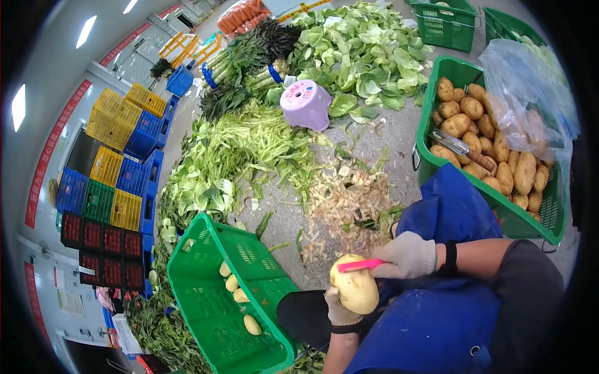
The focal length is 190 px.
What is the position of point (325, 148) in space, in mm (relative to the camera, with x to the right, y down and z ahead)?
(169, -178, 973)

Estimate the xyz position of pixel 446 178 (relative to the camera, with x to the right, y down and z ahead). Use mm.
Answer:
(320, -9, 308)

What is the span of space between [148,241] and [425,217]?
7.430 ft

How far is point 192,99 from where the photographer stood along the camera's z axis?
7.429 feet

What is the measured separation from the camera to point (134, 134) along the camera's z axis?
6.303ft

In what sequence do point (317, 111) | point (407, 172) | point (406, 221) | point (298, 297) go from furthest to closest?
point (317, 111), point (407, 172), point (298, 297), point (406, 221)

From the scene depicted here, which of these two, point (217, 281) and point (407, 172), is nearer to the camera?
point (407, 172)

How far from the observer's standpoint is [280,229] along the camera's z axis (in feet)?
3.128

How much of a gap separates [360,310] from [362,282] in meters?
0.058

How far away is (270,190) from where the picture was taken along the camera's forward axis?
106.3 cm

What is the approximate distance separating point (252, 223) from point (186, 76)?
2.882 metres

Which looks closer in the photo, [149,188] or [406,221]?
[406,221]

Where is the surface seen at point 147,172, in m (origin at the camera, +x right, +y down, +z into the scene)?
(-1.903, -0.134, 1.970)

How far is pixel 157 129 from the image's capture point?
7.461ft

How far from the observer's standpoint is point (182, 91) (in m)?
2.465

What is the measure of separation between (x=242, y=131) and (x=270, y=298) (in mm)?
898

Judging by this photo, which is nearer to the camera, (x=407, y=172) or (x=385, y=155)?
(x=407, y=172)

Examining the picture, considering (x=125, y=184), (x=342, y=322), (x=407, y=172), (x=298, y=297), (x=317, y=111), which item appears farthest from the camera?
(x=125, y=184)

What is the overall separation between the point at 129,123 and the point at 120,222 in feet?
4.447

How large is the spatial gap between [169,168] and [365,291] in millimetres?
2293

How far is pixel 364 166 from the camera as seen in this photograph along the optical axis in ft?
2.743

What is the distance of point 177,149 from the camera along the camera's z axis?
6.295 ft

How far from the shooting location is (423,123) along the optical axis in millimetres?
412
